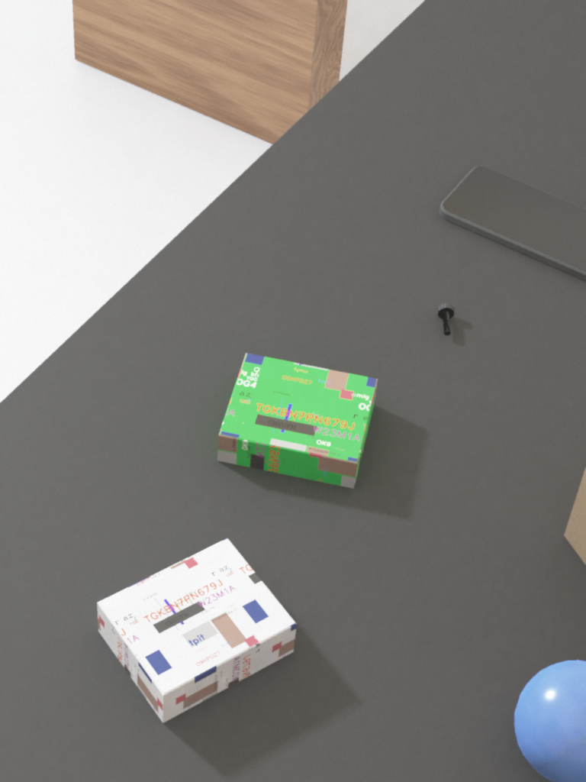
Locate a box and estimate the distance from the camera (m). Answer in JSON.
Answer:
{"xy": [195, 628], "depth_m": 0.842}

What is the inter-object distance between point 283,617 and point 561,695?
16.2 centimetres

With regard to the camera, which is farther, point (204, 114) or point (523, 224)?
point (204, 114)

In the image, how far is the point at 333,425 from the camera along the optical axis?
3.148 ft

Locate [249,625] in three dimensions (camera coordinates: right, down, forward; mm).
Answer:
(-25, 131, 846)

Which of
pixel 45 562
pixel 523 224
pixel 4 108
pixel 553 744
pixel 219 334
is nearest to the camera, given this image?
pixel 553 744

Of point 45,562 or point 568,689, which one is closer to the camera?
point 568,689

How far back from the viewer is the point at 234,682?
851 millimetres

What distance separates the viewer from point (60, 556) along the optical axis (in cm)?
90.6

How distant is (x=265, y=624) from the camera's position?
2.780ft

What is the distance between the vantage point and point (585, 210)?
1153 mm

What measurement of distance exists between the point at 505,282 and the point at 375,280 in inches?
3.76

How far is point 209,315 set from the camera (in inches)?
41.67

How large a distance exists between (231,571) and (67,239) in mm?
1526

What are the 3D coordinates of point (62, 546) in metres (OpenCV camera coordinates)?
(-0.139, 0.094, 0.912)

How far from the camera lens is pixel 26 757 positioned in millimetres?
813

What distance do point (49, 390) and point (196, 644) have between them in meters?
0.241

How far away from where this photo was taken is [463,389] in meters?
1.025
